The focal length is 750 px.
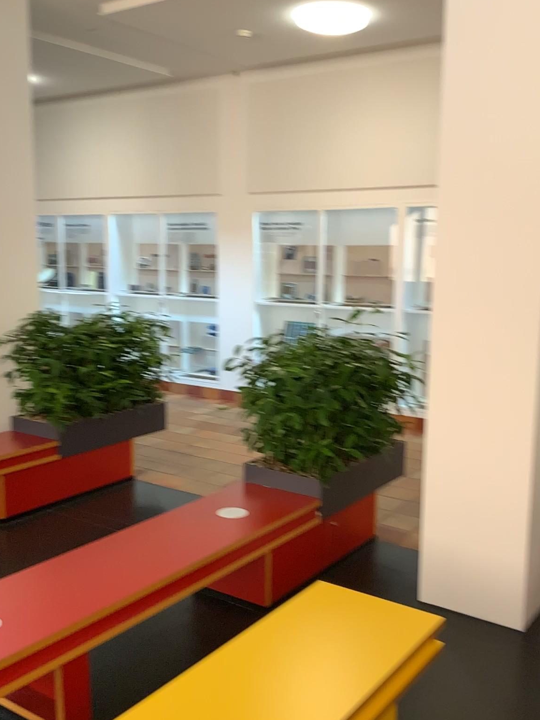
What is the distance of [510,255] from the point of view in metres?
3.19

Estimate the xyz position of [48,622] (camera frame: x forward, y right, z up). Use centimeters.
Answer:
(249, -73, -87)

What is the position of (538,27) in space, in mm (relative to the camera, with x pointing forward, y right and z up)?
(3016, 1096, 1355)

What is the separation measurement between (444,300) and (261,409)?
1.14 metres

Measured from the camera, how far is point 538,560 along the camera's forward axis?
3512 millimetres

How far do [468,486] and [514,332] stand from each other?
2.44ft

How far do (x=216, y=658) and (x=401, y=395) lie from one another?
2.40 m

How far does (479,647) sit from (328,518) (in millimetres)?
1003

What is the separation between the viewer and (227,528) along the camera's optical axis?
3376 mm

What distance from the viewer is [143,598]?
281 centimetres

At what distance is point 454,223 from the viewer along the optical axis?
3.29m

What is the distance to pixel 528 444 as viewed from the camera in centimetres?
327

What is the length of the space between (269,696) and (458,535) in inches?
65.2

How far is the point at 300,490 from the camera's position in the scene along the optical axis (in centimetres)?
390

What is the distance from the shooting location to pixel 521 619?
3.36 metres

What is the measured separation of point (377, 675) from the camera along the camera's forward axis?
218 centimetres

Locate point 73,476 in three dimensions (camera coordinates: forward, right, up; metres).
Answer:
(5.01, -1.31, -0.77)

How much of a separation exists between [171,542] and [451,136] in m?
2.15
